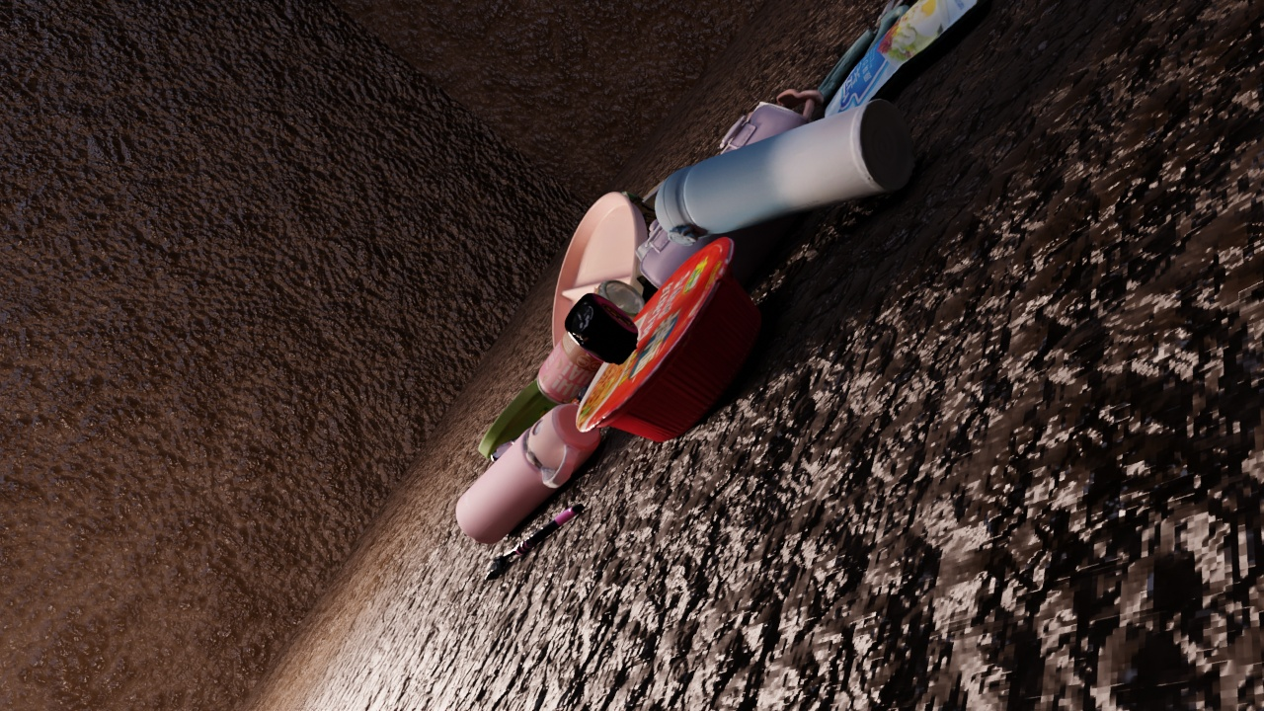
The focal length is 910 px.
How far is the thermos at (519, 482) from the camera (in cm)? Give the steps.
Edge pixels: (474, 540), (598, 430)
Actual size parallel to the image plane ~ 16.9 cm
Apparent size = sqrt((598 - 474)**2 + (540 - 430)**2) = 166 px
Distance from the camera = focal length * actual size / apparent size = 910 * 16.9 / 166 = 92.6 cm
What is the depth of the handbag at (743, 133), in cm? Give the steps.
Edge pixels: (801, 112), (653, 287)
Actual size parallel to the image plane ~ 21.7 cm
Apparent size = sqrt((801 - 653)**2 + (287 - 112)**2) = 229 px
Distance from the camera = focal length * actual size / apparent size = 910 * 21.7 / 229 = 86.2 cm
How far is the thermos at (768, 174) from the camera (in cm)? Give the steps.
Edge pixels: (659, 223), (909, 136)
Actual size parallel to the image plane ~ 20.5 cm
Apparent size = sqrt((909 - 659)**2 + (223 - 136)**2) = 265 px
Distance from the camera = focal length * actual size / apparent size = 910 * 20.5 / 265 = 70.4 cm
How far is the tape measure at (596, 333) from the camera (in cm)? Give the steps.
Edge pixels: (573, 306), (632, 352)
Actual size parallel to the image plane ~ 5.9 cm
Apparent size = sqrt((632 - 573)**2 + (352 - 306)**2) = 75 px
Distance from the camera = focal length * actual size / apparent size = 910 * 5.9 / 75 = 71.6 cm
